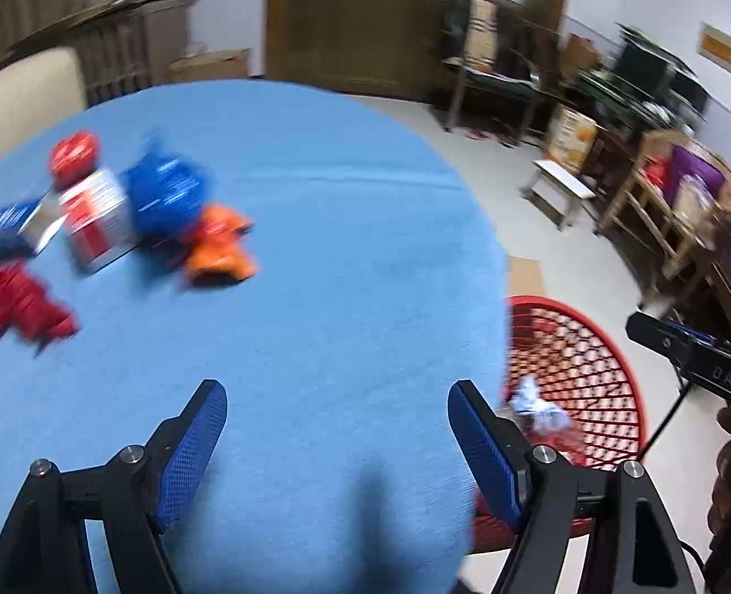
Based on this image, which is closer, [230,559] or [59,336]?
[230,559]

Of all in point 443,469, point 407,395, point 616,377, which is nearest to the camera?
point 443,469

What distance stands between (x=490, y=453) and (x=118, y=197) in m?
0.28

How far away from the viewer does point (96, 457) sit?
13.3 centimetres

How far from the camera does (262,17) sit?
5.570 ft

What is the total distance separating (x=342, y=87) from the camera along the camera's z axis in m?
2.24

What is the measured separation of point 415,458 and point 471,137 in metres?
2.27

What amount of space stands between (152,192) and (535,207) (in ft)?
5.72

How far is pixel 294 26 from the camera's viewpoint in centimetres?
182.2

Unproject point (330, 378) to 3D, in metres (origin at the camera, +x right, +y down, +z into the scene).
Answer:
(-0.019, 0.047, 0.193)

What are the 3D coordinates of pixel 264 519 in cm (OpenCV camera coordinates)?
(-4.6, 10.9, 13.7)

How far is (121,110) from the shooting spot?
0.44 meters

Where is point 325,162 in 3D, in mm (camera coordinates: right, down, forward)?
(-41, -144, 347)

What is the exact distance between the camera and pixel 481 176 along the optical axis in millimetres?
1664

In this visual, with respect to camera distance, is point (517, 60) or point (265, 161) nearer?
point (265, 161)

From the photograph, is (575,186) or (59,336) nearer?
(59,336)

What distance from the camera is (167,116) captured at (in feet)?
1.36

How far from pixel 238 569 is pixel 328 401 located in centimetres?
10.5

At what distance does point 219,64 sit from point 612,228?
2.48 m

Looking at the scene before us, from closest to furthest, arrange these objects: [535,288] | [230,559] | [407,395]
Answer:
[230,559] < [407,395] < [535,288]

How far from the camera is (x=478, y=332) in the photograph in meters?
0.23

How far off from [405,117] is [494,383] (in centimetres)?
225.1

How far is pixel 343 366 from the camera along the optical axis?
0.653 ft
